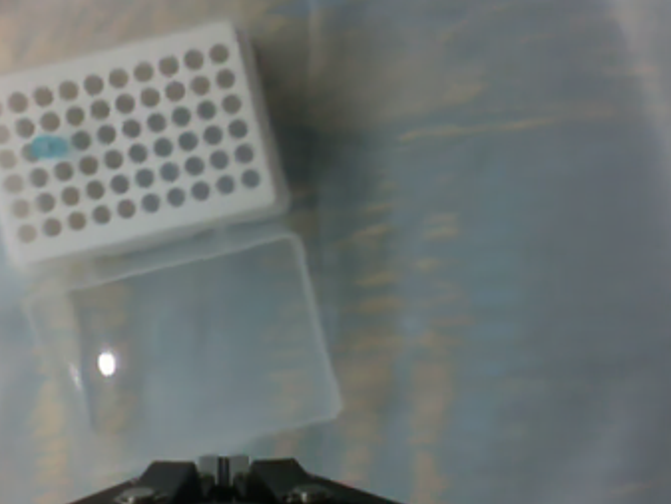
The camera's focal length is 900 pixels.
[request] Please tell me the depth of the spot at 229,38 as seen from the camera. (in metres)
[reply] About 0.360 metres
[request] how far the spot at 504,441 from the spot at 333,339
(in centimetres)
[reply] About 9.4 centimetres
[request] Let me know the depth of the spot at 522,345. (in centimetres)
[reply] About 43.7 centimetres
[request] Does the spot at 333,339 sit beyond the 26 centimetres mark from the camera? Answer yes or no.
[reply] Yes
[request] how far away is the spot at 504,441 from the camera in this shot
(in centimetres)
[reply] About 44.1 centimetres
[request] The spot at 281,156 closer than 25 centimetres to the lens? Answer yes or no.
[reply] No
